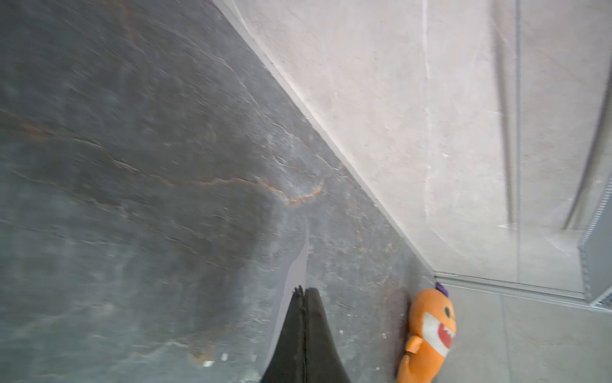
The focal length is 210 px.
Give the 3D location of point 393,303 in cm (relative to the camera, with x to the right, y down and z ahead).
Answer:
(19.4, 24.7, 46.9)

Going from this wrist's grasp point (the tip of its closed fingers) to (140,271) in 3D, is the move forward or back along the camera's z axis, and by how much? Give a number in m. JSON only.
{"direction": "forward", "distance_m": 0.049}

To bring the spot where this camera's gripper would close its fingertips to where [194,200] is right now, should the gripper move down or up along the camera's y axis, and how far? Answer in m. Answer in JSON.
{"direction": "up", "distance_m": 0.037}

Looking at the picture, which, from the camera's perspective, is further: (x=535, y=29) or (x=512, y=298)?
(x=512, y=298)

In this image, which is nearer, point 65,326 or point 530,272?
point 65,326

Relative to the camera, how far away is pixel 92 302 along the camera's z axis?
0.127 metres

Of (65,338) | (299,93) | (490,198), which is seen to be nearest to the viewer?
(65,338)

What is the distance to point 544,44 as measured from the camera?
7.62 inches

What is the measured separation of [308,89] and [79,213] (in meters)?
0.260

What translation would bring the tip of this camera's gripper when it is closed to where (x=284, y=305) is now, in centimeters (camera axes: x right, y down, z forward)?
(-2.3, 7.6, 14.0)

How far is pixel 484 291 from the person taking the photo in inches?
30.40

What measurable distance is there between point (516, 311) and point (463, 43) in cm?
89.9

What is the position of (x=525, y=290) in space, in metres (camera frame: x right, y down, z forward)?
(0.721, 0.330, 0.699)

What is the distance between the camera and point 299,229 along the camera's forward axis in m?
0.265

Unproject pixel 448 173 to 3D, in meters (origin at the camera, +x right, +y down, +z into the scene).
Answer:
(0.245, -0.016, 0.364)

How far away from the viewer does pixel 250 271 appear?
208mm

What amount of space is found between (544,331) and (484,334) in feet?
0.499

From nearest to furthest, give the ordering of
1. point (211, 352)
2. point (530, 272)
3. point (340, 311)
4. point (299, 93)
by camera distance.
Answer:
point (211, 352) < point (299, 93) < point (340, 311) < point (530, 272)

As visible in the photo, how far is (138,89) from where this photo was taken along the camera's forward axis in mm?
154

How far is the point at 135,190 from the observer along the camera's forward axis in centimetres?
14.7

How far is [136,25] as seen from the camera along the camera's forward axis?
15.7 cm

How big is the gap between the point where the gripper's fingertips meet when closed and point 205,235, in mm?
119

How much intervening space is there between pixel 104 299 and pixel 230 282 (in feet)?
0.280

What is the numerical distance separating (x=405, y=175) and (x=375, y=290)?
21.1cm

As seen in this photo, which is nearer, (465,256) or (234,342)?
(234,342)

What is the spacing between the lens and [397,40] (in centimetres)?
22.4

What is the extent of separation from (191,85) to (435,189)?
42.5 cm
